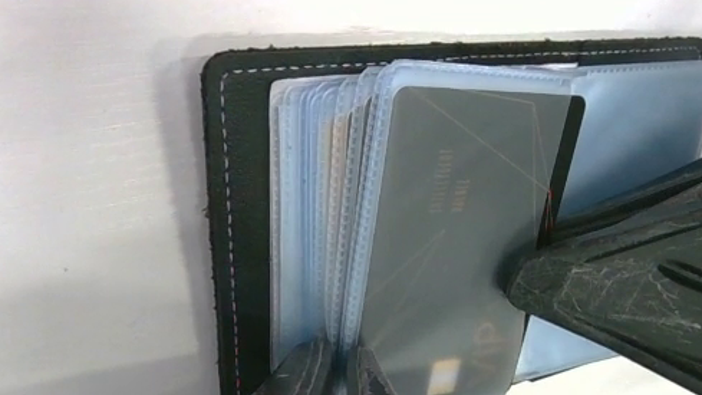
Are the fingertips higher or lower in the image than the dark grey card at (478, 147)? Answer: Lower
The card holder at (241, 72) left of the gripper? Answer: Yes
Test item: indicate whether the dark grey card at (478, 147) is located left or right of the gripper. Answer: Right
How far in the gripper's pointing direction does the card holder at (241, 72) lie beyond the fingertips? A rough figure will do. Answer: 1 inch
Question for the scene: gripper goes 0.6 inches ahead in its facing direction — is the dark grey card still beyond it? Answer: Yes
